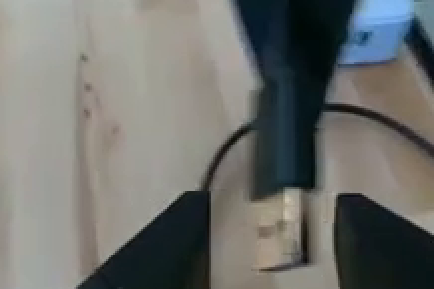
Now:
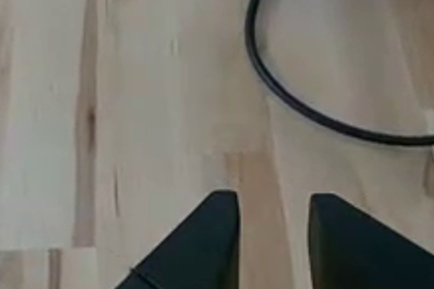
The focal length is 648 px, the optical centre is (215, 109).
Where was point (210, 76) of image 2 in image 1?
hidden
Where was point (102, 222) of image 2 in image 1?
out of view
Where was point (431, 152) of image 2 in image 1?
hidden
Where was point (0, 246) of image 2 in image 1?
out of view
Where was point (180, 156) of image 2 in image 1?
out of view
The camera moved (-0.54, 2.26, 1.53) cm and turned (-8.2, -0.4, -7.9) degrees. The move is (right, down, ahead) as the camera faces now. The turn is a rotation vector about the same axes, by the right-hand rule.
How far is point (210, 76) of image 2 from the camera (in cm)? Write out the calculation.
Same point in image 1: hidden, so can't triangulate
Depth by eye ~ 35.1 cm
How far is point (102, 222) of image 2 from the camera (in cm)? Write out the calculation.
Same point in image 1: out of view, so can't triangulate
Depth by eye ~ 30.1 cm
